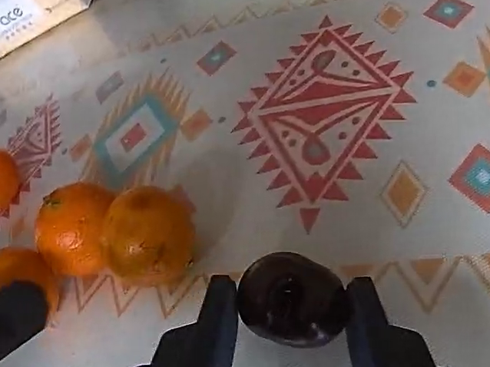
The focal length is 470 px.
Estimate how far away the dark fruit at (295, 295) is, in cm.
11.9
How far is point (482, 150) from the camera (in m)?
0.15
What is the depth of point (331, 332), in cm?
11.2
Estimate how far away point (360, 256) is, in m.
0.14
